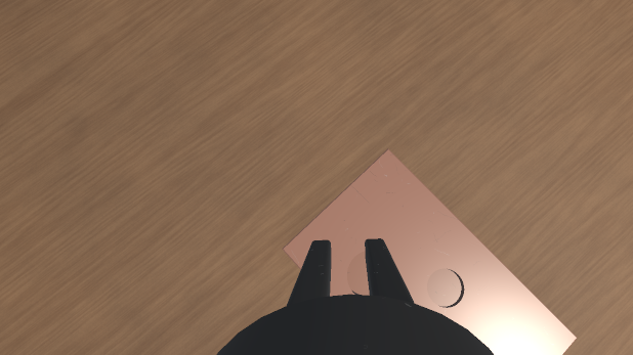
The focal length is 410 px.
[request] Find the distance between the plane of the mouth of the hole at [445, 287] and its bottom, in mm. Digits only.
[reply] 4
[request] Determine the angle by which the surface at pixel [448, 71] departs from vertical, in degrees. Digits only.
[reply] 90
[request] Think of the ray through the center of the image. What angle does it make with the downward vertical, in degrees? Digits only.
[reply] 10
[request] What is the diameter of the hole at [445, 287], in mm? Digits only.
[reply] 16
